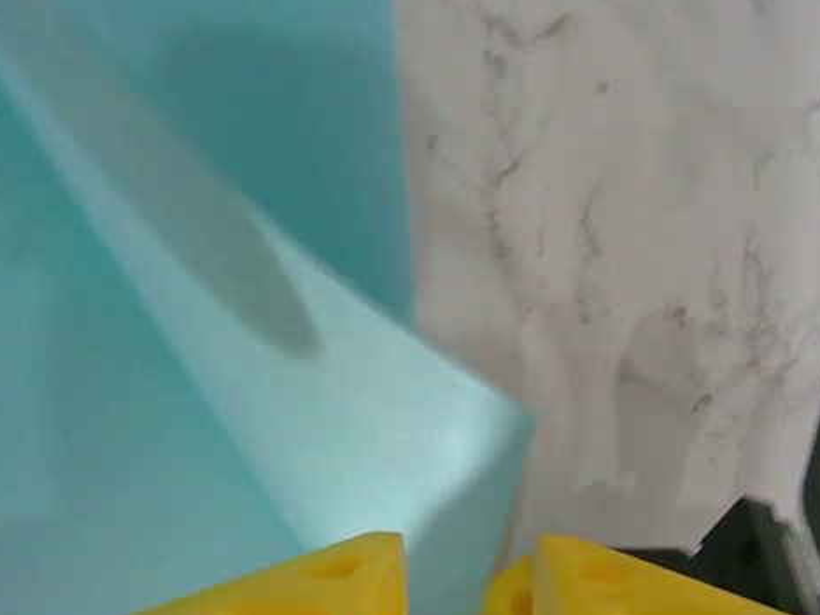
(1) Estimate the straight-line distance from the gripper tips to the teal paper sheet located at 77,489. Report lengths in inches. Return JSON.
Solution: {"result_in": 2.4}
